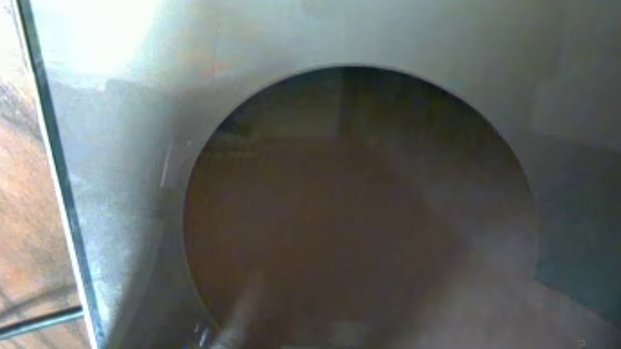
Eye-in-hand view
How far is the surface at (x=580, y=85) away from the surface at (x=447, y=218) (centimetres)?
~2.2 centimetres
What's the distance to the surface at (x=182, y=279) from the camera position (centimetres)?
~7.9 centimetres
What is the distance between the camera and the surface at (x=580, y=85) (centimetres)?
~6.5 centimetres
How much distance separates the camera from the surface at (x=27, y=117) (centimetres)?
~18.4 centimetres
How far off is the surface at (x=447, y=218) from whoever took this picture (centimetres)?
~7.2 centimetres
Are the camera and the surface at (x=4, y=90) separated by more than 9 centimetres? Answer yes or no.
yes
